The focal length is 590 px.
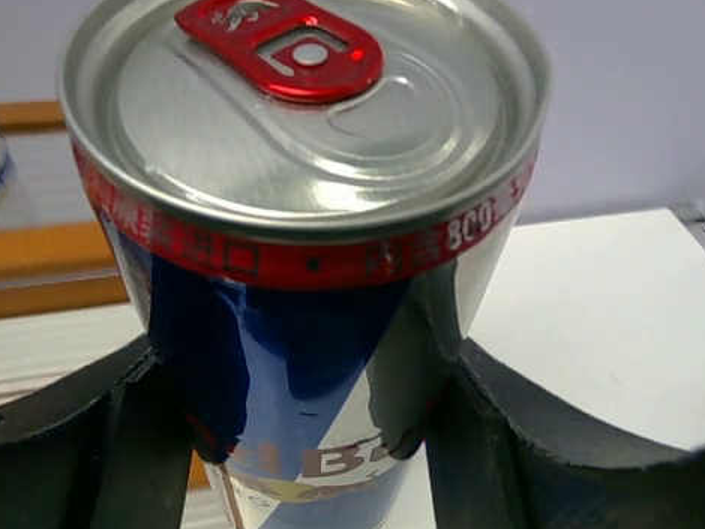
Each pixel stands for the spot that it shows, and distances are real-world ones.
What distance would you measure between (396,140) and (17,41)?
0.418m

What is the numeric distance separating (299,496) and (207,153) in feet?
0.243

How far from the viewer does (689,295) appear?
650 mm

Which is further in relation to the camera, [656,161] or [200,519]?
[656,161]

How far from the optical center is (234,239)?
0.059m

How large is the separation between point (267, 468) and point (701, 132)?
720mm

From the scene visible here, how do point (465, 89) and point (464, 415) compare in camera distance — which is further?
point (464, 415)

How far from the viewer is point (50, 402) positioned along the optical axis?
3.29 inches

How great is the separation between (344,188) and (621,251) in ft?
2.280

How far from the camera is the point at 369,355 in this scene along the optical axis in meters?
0.078

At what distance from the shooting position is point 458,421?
0.101 m

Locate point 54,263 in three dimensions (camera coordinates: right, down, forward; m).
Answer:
(-0.111, -0.001, 0.215)

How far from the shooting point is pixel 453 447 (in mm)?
106

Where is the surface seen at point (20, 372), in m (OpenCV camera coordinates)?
(-0.275, 0.089, 0.479)

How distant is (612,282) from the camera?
646 mm

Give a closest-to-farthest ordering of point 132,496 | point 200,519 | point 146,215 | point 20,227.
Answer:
point 146,215 → point 132,496 → point 20,227 → point 200,519

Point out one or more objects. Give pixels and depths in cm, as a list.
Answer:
- slim blue-and-silver can [314,231]: 5.8 cm

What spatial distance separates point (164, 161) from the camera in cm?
6.1
